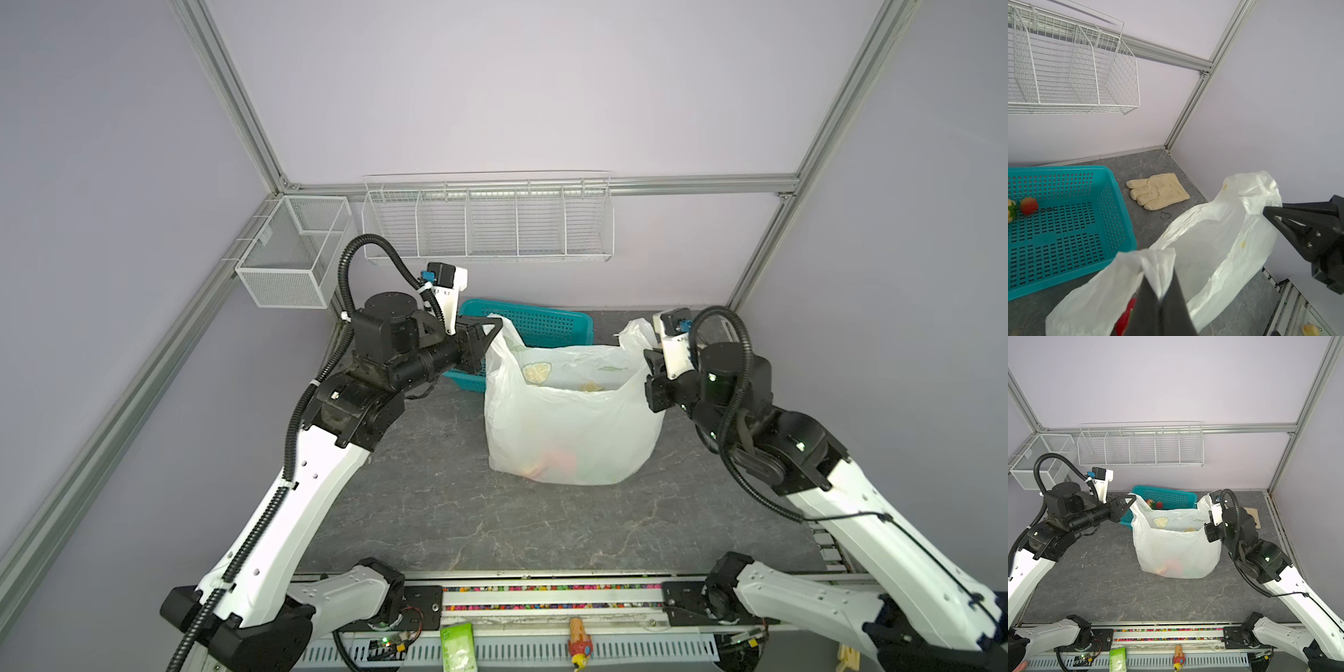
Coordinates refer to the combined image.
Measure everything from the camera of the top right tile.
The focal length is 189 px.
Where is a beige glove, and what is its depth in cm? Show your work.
Position in the image: (1157, 191)
Edges: (1154, 175), (1161, 208)
Span in the image = sqrt((1161 - 1154)**2 + (208 - 175)**2) = 34 px
Physical span ~ 13.6 cm
Distance = focal length * physical span / span in the image = 189 * 13.6 / 34 = 75.6 cm
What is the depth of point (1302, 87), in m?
0.594
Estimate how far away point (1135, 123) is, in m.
0.763
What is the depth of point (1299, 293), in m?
0.688
